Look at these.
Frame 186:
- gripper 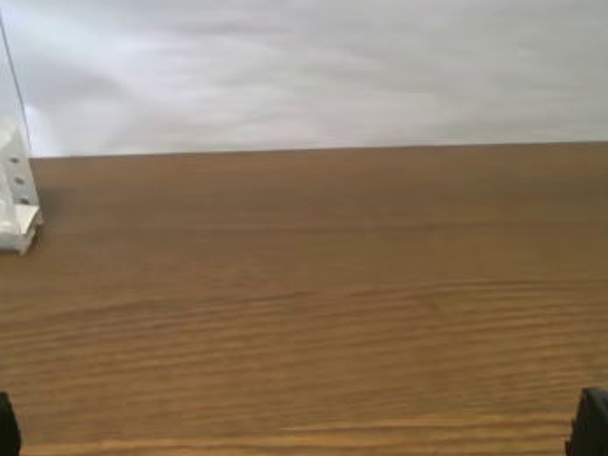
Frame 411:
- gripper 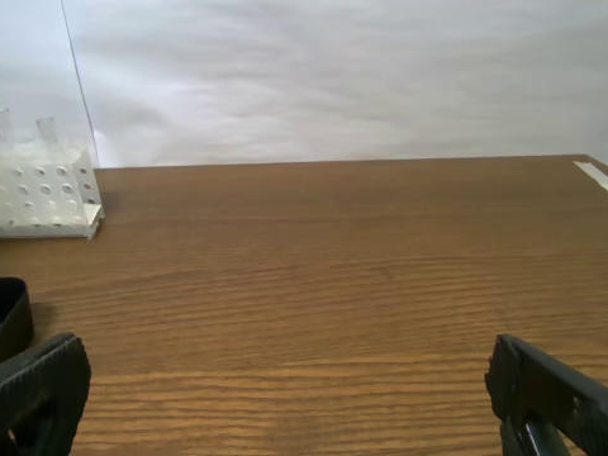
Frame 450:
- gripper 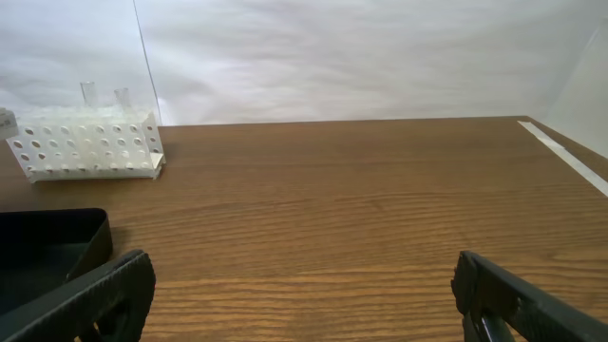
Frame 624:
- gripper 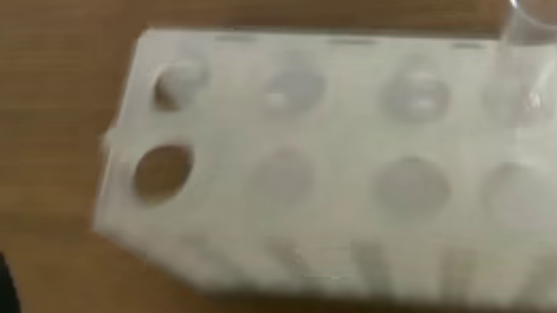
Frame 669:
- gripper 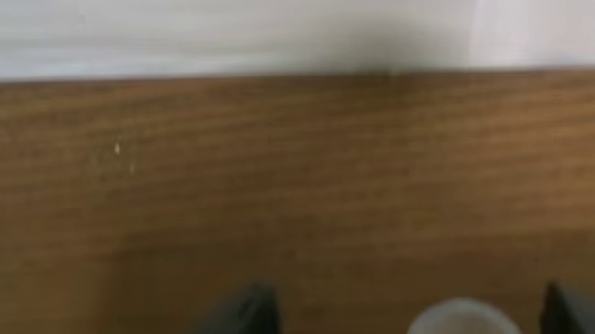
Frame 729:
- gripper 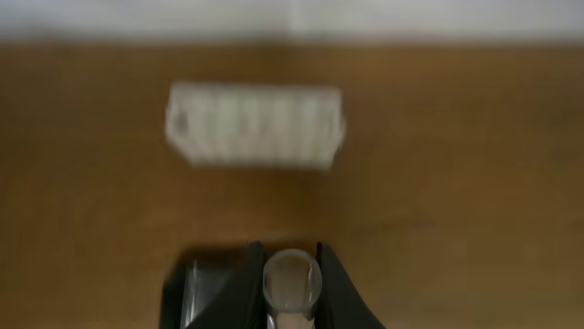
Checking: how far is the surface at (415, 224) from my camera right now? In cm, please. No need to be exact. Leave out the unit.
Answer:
35
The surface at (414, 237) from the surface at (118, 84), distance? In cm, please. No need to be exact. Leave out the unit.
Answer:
43
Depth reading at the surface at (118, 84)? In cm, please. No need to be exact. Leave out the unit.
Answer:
40
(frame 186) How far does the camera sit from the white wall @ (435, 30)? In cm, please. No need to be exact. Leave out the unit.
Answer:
59
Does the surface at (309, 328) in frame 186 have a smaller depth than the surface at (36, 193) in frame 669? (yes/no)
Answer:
no
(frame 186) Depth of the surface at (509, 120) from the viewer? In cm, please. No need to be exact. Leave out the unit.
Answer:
65
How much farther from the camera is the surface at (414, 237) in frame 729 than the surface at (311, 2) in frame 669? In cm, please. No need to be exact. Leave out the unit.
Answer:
11
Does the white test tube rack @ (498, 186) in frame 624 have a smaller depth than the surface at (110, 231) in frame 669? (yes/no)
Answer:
yes
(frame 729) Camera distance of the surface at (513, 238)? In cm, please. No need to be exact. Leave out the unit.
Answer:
35
